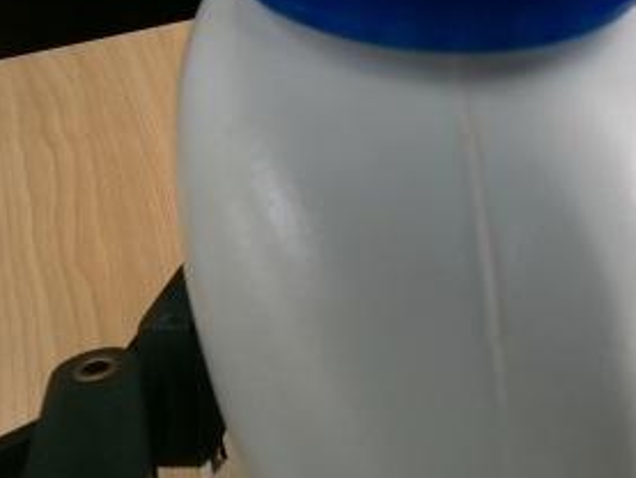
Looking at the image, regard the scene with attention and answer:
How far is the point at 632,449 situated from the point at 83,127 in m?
0.396

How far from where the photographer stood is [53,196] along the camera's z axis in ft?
1.078

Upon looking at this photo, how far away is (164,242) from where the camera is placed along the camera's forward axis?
0.985ft

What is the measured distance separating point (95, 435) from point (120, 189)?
295 millimetres

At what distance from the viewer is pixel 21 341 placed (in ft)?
0.856

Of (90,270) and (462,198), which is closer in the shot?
(462,198)

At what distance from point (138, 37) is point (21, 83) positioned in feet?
0.346

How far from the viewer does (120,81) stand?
41.1cm

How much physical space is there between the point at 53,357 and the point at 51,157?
163mm

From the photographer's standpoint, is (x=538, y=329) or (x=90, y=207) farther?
(x=90, y=207)

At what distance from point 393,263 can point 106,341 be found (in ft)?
0.783

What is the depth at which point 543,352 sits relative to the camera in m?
0.055

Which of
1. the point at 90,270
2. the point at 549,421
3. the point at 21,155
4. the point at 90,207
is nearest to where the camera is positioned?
the point at 549,421

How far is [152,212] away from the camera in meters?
0.316

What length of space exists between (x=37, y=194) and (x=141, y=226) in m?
0.081

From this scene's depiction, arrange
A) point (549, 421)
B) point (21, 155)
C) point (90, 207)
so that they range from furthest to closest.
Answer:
point (21, 155) > point (90, 207) > point (549, 421)

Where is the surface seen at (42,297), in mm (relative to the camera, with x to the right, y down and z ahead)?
(-152, 32, 278)

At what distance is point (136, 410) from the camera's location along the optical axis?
63 millimetres

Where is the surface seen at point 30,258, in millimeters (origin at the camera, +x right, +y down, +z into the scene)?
(-168, 11, 297)

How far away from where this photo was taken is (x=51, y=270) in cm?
29.0

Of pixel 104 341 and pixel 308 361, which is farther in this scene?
pixel 104 341

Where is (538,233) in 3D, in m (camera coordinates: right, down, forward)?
(0.026, -0.001, 0.058)

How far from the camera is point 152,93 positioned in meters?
0.400
